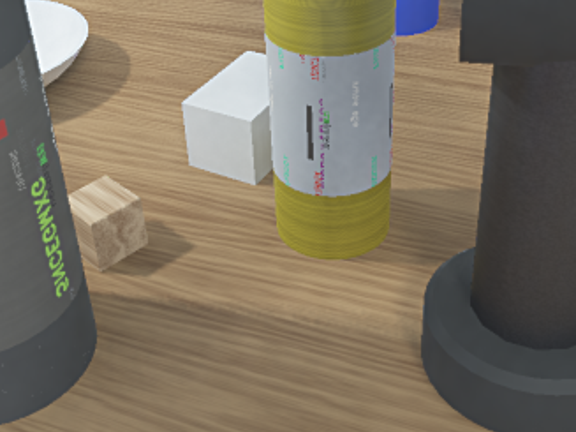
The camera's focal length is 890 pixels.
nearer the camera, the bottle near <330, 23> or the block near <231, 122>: The bottle.
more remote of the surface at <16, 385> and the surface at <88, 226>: The surface at <88, 226>.
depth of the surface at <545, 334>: 13.6 in.
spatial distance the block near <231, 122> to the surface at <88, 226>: 4.0 in.
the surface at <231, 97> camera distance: 19.7 in.
